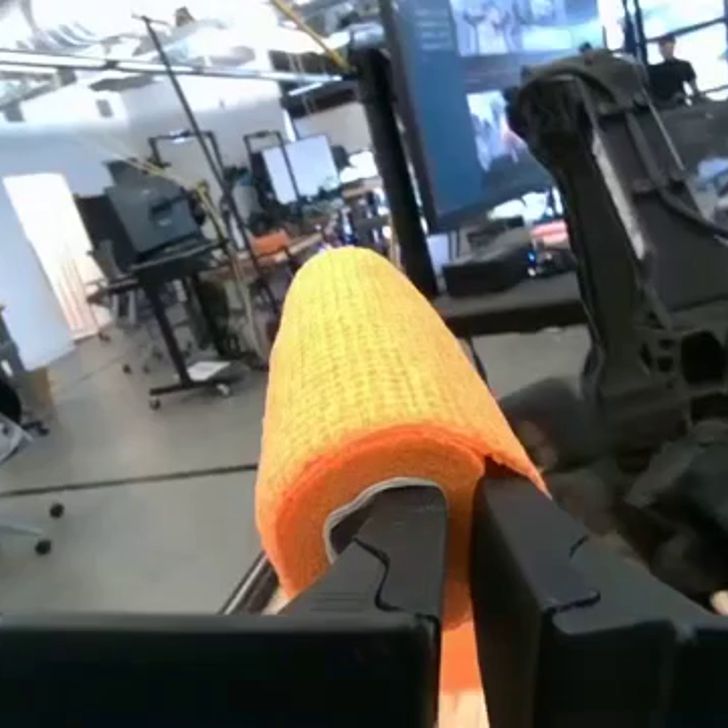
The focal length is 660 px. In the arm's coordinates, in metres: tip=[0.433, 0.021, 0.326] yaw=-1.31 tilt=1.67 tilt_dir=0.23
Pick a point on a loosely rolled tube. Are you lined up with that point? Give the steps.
Loosely rolled tube: pixel (358, 395)
Where the gripper would land if lowered straight down: (456, 484)
Offset right in the image ≈ -0.011 m
Offset up in the image ≈ -0.005 m (measured parallel to the ground, though from here the point appears above the landing spot)
Image right, in the arm's axes = (cos(yaw), sin(yaw)) = (cos(-1.31), sin(-1.31)) = (0.258, -0.966)
Image up, in the arm's axes = (-sin(yaw), cos(yaw)) = (0.966, 0.258)
Move = offset right × image right + offset up × image up = -0.011 × (0.258, -0.966) + (-0.005) × (0.966, 0.258) = (-0.008, 0.009) m
New position = tip + move = (0.433, 0.021) + (-0.008, 0.009) = (0.425, 0.030) m
Length of the move = √((-0.008)² + 0.009²) = 0.012 m
Lined up (within 0.02 m)? 0.012 < 0.02, so yes
